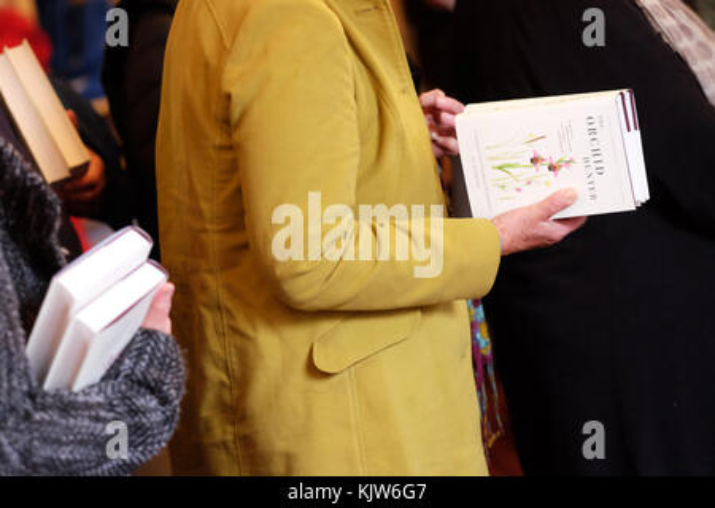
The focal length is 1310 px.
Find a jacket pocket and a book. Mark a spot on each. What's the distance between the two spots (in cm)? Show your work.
Jacket pocket: at (363, 338), depth ≈ 154.4 cm
Book: at (553, 153), depth ≈ 158.8 cm
Gap across the image ≈ 32.2 cm
Depth gap = 158.8 − 154.4 = 4.4 cm
Total distance = √(gap across the image² + depth gap²) = √(32.2² + 4.4²) = 32.5 cm
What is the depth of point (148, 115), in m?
1.897
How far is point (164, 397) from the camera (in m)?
1.345
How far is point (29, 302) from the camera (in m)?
1.321
